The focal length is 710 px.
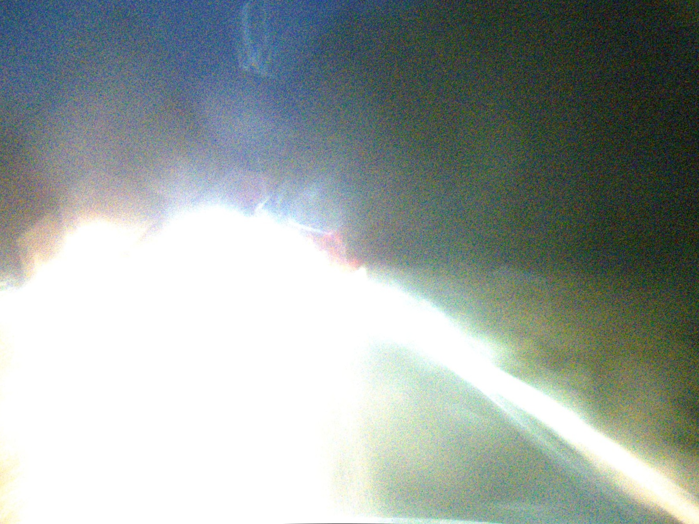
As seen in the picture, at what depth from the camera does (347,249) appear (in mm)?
25054

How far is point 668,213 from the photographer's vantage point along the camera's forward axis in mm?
15329

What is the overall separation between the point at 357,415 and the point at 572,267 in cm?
1597

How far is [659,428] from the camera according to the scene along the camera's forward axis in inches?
229

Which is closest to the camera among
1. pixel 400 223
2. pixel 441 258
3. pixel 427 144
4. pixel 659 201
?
pixel 659 201

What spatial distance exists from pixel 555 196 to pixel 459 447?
17894 millimetres

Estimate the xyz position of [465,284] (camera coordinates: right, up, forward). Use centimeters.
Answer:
(456, -83, 2775)

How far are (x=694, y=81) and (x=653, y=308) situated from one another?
4.40m

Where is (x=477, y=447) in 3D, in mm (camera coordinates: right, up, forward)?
(1100, -1525, 6099)

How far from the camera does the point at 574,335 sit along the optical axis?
12.5 m

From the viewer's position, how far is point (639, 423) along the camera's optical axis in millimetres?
5871

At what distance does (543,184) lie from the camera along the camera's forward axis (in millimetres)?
24012

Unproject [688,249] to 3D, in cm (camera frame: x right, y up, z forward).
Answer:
(646, 22, 1353)

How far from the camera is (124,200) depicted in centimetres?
4162

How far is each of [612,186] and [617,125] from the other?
322 centimetres

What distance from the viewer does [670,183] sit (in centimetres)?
1781

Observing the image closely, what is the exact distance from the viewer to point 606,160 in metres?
17.8

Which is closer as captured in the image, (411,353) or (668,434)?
(668,434)

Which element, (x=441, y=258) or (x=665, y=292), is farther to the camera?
(x=441, y=258)

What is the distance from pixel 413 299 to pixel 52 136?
84.1ft

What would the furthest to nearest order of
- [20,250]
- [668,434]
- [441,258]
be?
[441,258], [20,250], [668,434]

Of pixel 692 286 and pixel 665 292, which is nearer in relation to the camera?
pixel 692 286

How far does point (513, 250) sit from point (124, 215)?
77.0 feet
